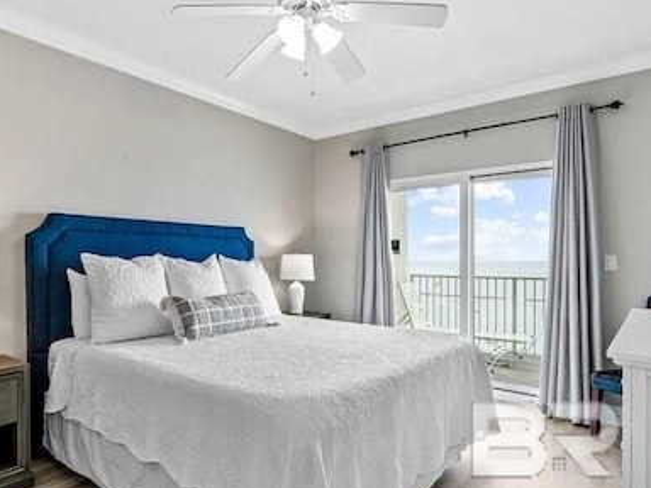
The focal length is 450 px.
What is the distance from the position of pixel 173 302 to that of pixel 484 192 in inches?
119

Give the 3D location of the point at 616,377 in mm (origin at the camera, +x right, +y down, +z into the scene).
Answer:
(1852, 877, 3155)

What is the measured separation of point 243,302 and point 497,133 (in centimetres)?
273

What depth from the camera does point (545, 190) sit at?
4100 millimetres

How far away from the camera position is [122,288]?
2.57m

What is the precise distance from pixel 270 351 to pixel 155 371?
23.7 inches

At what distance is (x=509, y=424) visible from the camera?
3.48 meters

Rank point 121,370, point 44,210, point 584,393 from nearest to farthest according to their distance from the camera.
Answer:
point 121,370
point 44,210
point 584,393

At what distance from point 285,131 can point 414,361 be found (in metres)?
3.33

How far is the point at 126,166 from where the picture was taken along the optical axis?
126 inches

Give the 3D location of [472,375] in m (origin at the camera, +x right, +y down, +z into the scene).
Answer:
(0.80, 0.75, 2.63)

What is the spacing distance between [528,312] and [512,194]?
3.86 feet

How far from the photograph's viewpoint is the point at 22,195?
2595 millimetres

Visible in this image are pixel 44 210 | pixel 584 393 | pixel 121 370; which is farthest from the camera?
pixel 584 393

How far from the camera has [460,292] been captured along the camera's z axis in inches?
173

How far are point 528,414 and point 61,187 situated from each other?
3855mm

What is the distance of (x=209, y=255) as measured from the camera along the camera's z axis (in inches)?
146

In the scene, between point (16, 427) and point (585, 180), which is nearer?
point (16, 427)

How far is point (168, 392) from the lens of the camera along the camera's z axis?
1801mm

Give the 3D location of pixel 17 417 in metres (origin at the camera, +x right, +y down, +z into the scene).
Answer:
(-1.61, 0.91, 2.11)

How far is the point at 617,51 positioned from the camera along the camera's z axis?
3493 mm

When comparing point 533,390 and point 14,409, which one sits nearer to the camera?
point 14,409

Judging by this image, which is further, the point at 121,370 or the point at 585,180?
the point at 585,180
